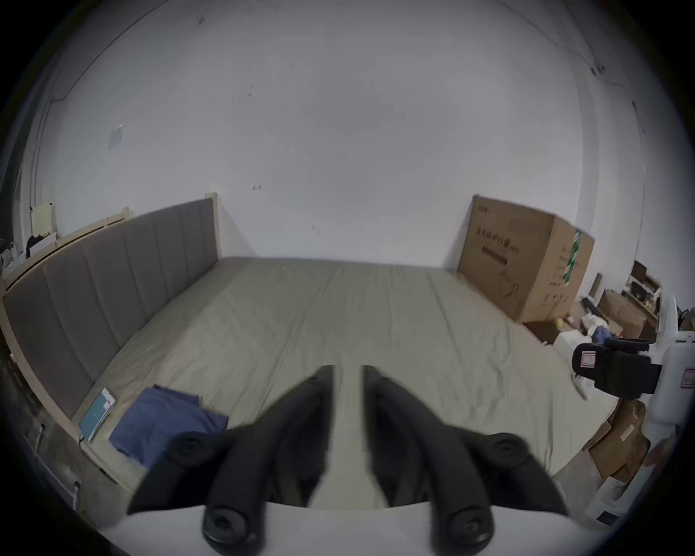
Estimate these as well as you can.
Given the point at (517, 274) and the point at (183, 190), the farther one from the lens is the point at (183, 190).
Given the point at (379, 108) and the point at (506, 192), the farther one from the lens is the point at (506, 192).
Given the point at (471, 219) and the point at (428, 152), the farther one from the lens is the point at (471, 219).
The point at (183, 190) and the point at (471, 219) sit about 70 inches from each other.
